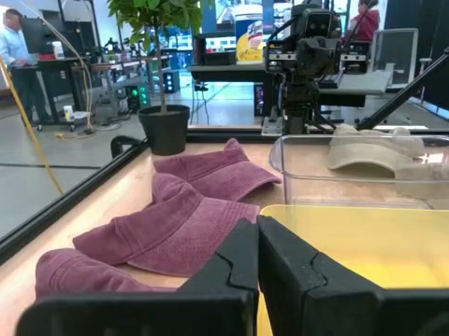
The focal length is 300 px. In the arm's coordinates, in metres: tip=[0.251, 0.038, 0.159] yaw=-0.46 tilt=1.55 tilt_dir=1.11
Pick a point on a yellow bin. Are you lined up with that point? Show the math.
Yellow bin: pixel (410, 244)
Going straight down, the gripper lands: below the image
Error right in the image ≈ 0.189 m
Error up in the image ≈ 0.189 m
Image right, in the arm's axes = (cos(yaw), sin(yaw)) = (cos(-0.46), sin(-0.46)) = (0.896, -0.444)
Image up, in the arm's axes = (-sin(yaw), cos(yaw)) = (0.444, 0.896)
Move = error right · image right + error up · image up = 0.189 · (0.896, -0.444) + 0.189 · (0.444, 0.896) = (0.253, 0.085) m
Goal = tip + move = (0.251, 0.038) + (0.253, 0.085) = (0.504, 0.123) m
Distance to move = √(0.253² + 0.085²) = 0.267 m
Lined up (within 0.02 m)? 0.267 ≥ 0.02, so no
